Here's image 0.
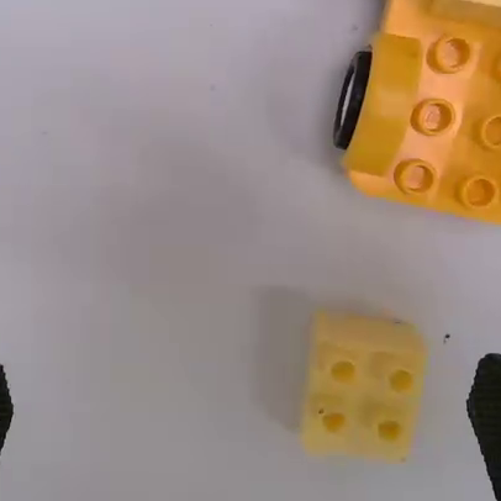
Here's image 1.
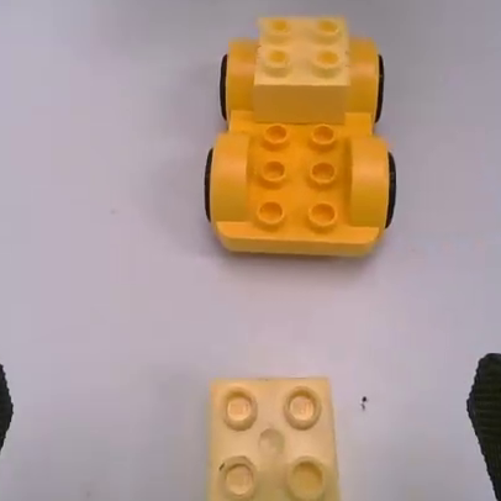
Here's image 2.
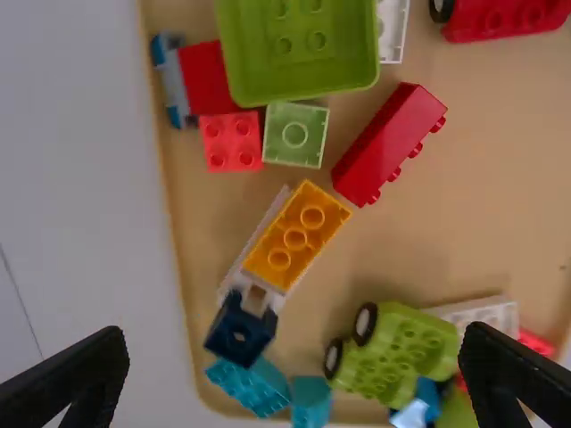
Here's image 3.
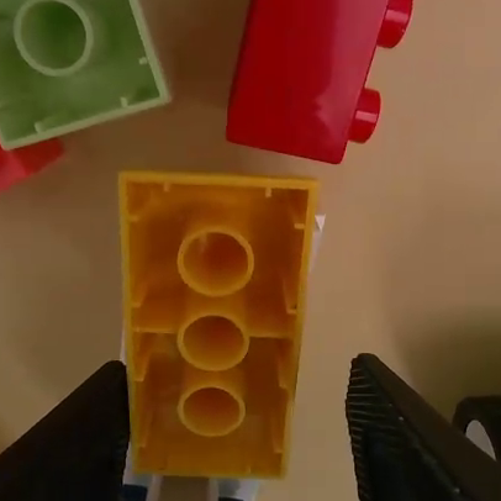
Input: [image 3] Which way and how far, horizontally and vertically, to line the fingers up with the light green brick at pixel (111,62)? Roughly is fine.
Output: left 2 centimeters, up 6 centimeters
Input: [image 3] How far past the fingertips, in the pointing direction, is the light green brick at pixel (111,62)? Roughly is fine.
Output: 2 centimeters
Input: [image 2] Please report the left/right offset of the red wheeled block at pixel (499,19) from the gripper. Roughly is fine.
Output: right 10 centimeters
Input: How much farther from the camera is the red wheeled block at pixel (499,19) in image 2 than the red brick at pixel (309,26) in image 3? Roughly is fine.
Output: 9 centimeters
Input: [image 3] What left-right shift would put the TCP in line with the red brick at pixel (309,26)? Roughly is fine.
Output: right 1 centimeter
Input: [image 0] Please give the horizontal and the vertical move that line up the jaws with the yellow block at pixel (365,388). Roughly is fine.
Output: right 4 centimeters, down 3 centimeters
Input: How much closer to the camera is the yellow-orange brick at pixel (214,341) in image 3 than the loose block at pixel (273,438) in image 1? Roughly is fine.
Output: 3 centimeters
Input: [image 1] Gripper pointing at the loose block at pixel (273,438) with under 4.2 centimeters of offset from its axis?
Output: yes
